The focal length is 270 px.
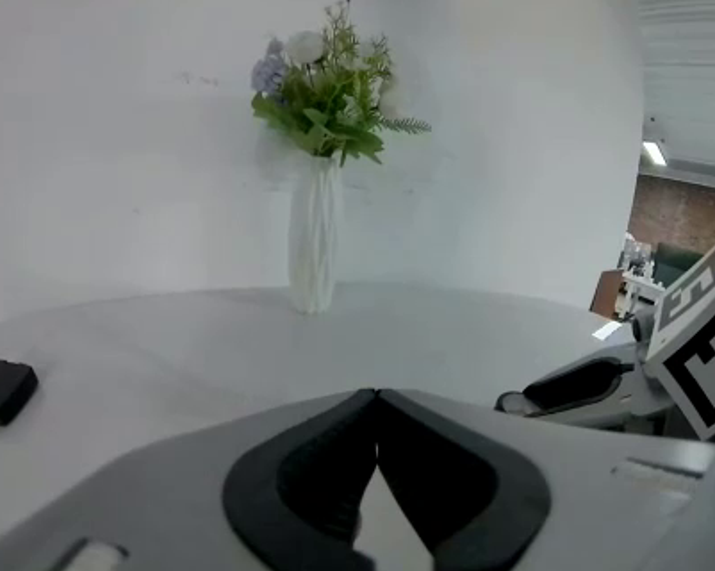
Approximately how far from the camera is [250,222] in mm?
393

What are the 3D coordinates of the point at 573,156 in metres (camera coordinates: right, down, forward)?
(0.687, -0.403, 0.649)

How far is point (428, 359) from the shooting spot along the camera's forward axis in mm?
311

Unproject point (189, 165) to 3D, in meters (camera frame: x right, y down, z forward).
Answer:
(-0.240, -0.166, 0.327)

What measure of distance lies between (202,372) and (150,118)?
34.0cm

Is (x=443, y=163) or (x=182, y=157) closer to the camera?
(x=182, y=157)

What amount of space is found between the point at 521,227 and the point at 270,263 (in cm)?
64.1

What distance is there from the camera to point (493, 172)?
541 millimetres

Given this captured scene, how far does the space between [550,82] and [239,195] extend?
2.706 feet

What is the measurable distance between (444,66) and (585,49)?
2.272ft

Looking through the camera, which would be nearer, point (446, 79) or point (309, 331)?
point (309, 331)

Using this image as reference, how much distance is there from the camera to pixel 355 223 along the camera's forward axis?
1.521 ft

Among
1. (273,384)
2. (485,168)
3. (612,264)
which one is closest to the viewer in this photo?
(273,384)

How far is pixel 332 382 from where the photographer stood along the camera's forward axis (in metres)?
0.261

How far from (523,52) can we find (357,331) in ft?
2.451

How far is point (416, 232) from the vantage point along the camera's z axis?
51.9 cm

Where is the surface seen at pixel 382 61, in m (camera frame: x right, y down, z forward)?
(0.024, -0.233, 0.226)

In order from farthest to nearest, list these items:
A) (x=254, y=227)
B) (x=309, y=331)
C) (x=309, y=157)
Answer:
(x=254, y=227), (x=309, y=331), (x=309, y=157)

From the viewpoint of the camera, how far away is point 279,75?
9.30 inches

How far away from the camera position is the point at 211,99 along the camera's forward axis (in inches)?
11.90

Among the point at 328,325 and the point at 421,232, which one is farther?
the point at 421,232

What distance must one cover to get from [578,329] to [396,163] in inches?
17.90

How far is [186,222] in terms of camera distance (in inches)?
13.96
